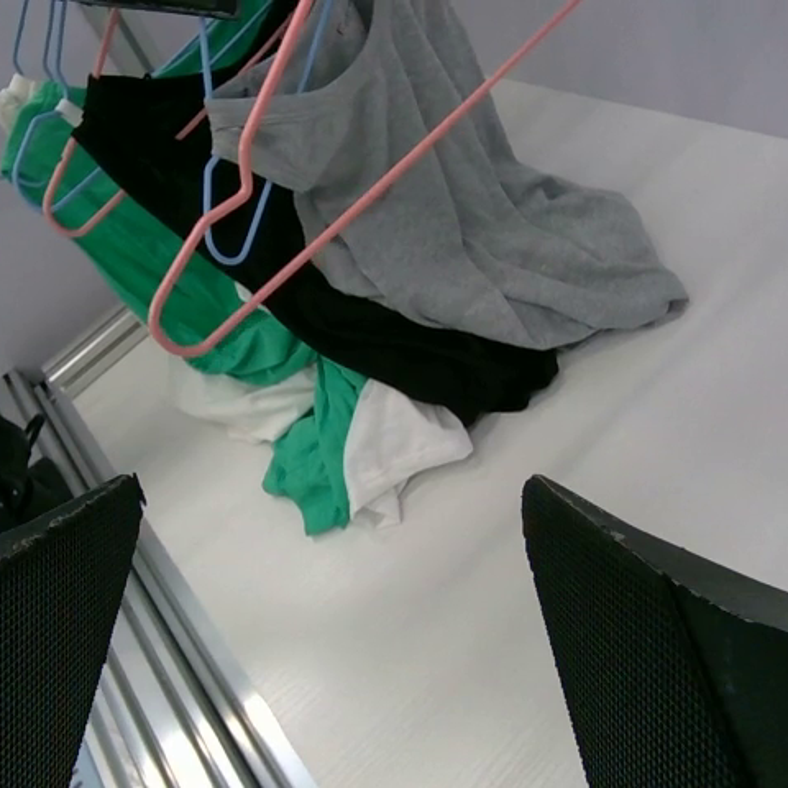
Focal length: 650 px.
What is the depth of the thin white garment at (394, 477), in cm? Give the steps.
True size: about 10.7 cm
Edges: (377, 524), (423, 404)
Apparent size = sqrt((423 - 377)^2 + (524 - 404)^2) = 129 px
Distance = focal length * true size / apparent size = 650 * 10.7 / 129 = 53.9 cm
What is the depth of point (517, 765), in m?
0.39
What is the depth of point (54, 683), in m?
0.10
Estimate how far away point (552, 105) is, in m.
0.79
